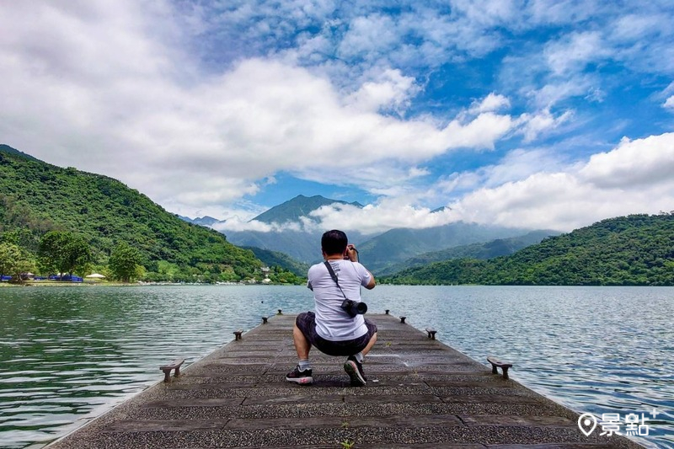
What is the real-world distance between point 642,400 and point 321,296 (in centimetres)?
1033

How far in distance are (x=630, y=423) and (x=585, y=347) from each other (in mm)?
12829

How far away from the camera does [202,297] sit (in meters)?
69.2

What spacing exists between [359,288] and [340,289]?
391 millimetres

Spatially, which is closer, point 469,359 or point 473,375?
point 473,375

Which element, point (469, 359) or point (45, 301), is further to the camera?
point (45, 301)

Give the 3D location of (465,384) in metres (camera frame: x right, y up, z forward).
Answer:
(2.30, -2.86, 7.23)

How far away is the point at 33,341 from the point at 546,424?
818 inches

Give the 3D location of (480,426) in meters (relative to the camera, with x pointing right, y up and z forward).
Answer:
(1.76, -2.48, 4.97)

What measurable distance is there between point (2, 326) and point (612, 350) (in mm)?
31966

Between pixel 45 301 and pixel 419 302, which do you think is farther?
pixel 419 302

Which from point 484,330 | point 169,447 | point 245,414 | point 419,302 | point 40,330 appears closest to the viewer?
point 169,447

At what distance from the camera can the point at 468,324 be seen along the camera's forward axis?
31656 mm

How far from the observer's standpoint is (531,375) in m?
13.8

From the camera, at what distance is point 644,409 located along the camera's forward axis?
10.0 meters

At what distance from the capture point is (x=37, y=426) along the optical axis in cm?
759

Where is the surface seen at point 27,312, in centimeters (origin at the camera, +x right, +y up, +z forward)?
(-2429, -687, 3175)

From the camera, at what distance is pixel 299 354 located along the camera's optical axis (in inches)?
272

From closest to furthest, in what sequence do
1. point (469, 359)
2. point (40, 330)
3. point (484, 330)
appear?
point (469, 359)
point (40, 330)
point (484, 330)

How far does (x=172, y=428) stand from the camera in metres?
4.93

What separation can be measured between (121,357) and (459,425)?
13.8m

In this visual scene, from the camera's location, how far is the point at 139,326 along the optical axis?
82.2ft

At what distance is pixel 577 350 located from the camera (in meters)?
19.4
